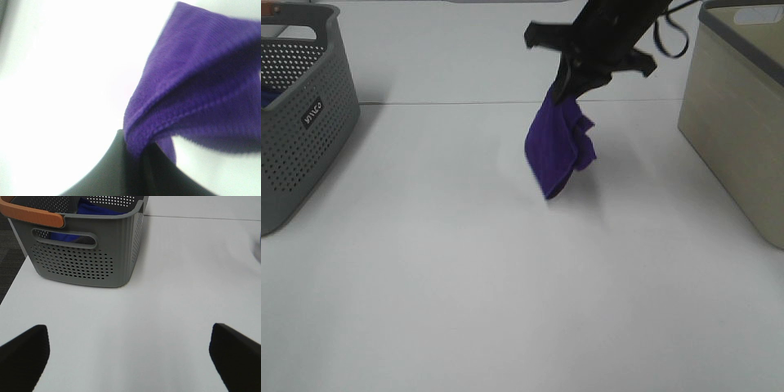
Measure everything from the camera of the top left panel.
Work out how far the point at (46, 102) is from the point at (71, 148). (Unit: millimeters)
83
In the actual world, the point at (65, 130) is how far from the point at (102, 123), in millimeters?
66
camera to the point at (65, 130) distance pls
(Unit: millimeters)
321
